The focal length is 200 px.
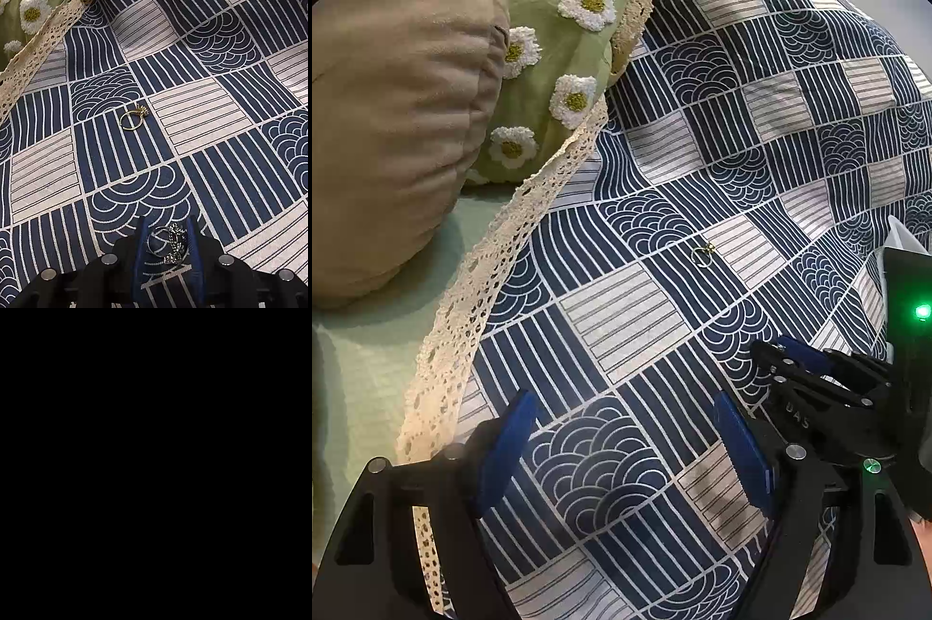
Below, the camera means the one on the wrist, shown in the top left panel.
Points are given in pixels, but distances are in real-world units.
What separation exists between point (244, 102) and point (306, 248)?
5.40 inches

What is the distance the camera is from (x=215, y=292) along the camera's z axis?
0.057 metres

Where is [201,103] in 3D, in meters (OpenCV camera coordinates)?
(0.042, -0.046, 0.178)

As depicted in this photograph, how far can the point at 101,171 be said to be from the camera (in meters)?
0.151

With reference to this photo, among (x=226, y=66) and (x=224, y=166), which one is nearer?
(x=224, y=166)

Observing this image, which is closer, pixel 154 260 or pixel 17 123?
pixel 154 260

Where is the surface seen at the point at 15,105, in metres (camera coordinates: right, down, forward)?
(-0.156, -0.058, 0.186)

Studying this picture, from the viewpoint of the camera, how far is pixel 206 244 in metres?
0.086

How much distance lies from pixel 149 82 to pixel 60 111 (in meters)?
0.098

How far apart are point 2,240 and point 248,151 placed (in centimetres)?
21.9

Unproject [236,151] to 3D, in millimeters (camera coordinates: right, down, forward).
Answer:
(63, -2, 147)

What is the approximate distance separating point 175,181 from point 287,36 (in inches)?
8.18

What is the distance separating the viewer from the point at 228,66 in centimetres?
20.4

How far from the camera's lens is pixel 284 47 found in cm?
17.5

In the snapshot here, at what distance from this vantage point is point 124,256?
3.13 inches

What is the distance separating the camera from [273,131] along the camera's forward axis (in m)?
0.154

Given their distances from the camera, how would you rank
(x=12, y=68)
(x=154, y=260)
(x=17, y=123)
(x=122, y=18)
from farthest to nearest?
(x=122, y=18) > (x=17, y=123) > (x=12, y=68) > (x=154, y=260)

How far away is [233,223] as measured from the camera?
12.0 cm

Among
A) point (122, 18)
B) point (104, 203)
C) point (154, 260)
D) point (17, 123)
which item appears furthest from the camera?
point (122, 18)

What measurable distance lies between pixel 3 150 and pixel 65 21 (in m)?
0.161

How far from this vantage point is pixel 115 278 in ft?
0.220

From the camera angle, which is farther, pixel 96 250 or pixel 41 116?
pixel 41 116

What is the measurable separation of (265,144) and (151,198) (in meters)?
0.101
